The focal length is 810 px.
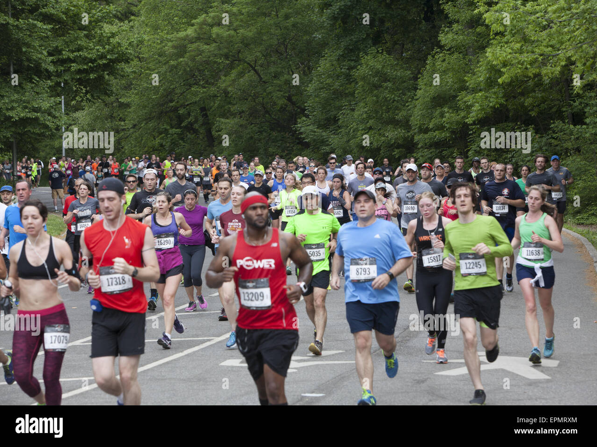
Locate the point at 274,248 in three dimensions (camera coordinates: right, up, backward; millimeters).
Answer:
(-177, -189, -5984)

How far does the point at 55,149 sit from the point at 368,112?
44985 millimetres

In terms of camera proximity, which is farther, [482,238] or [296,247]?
[482,238]

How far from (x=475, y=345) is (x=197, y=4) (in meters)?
54.8

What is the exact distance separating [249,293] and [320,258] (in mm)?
3867

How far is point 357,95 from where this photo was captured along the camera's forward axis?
42.6 metres

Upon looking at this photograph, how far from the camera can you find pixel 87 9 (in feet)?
116

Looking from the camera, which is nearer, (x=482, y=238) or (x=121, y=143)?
(x=482, y=238)

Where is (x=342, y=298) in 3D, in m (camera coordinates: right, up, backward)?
(0.75, -1.27, -13.76)

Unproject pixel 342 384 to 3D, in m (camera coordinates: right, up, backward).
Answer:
(0.43, -1.59, -7.92)

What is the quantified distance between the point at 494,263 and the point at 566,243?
44.5ft

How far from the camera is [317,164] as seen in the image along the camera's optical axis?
2664 cm

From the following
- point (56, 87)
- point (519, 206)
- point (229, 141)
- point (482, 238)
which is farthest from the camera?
point (229, 141)

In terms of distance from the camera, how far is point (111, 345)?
20.3 feet

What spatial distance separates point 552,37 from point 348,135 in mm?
23242

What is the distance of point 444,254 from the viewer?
7828mm

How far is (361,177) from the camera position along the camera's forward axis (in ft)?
57.2

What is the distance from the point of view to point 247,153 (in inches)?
2175

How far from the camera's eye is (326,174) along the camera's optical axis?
16252mm

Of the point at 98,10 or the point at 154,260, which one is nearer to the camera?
the point at 154,260

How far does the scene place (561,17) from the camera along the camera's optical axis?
17.4 meters

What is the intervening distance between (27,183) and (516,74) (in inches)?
624

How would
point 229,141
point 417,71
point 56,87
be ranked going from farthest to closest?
1. point 229,141
2. point 417,71
3. point 56,87
